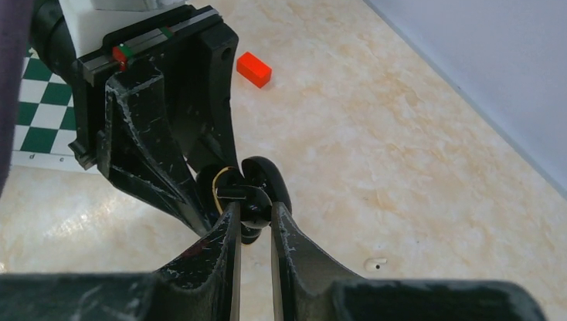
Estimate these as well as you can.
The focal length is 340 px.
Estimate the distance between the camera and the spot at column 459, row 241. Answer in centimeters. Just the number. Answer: 45.8
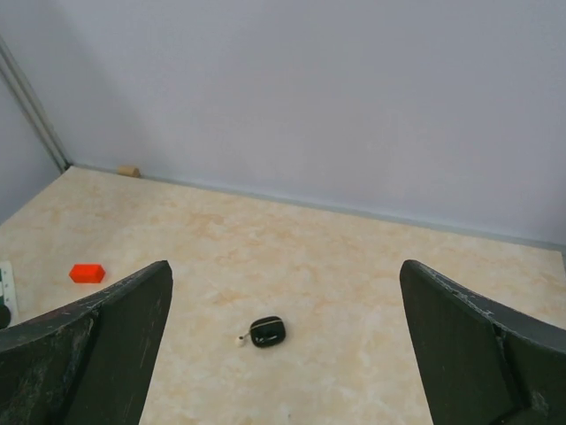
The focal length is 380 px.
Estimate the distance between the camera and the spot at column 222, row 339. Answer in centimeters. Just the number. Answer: 59.7
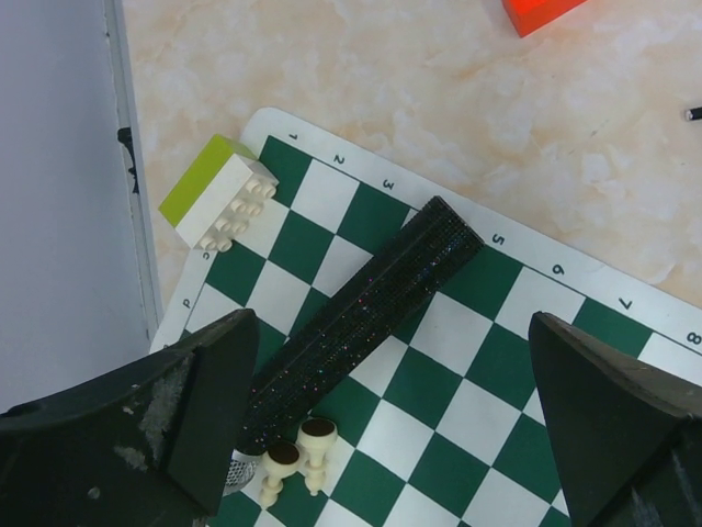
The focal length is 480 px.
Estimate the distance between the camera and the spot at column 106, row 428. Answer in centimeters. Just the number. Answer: 7.7
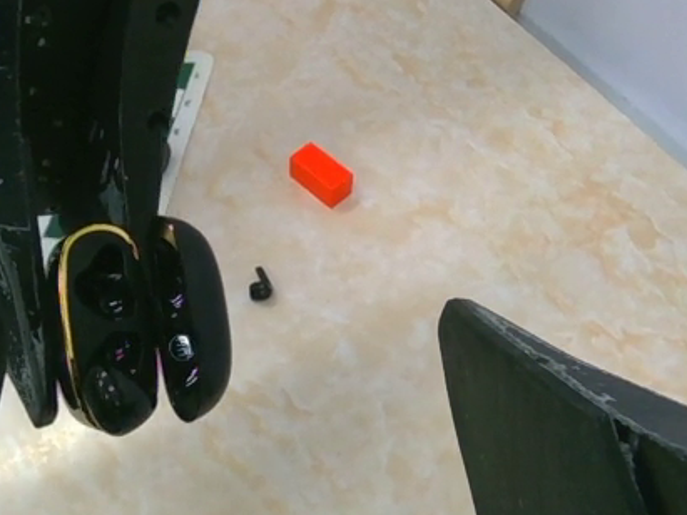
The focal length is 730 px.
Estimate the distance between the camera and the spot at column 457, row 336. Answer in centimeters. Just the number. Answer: 14.4
